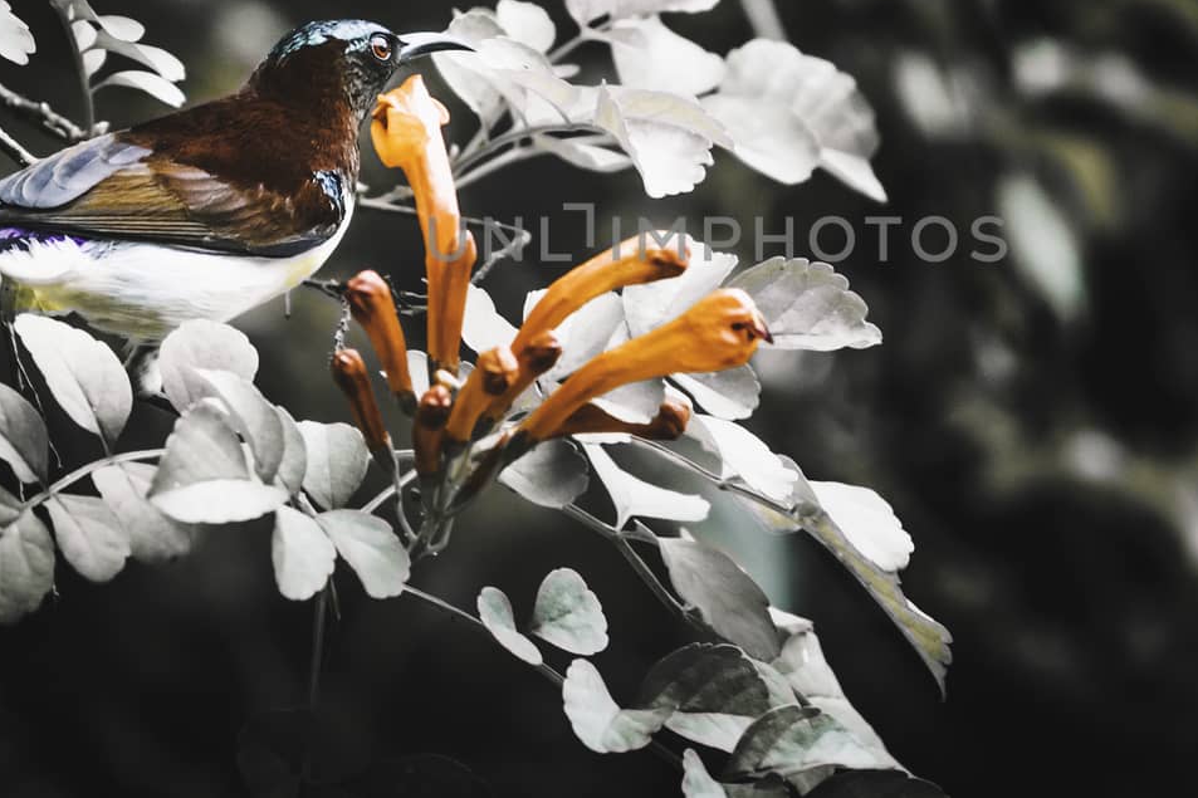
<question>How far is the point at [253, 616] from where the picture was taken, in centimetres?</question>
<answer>37.8</answer>
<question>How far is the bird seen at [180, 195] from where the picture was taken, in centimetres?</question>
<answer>26.2</answer>
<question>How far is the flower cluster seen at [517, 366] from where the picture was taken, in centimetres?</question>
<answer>25.2</answer>
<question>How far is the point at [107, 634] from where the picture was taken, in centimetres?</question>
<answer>35.8</answer>
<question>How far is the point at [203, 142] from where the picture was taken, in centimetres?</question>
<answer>27.0</answer>
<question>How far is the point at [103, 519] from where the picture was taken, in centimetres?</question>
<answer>24.4</answer>
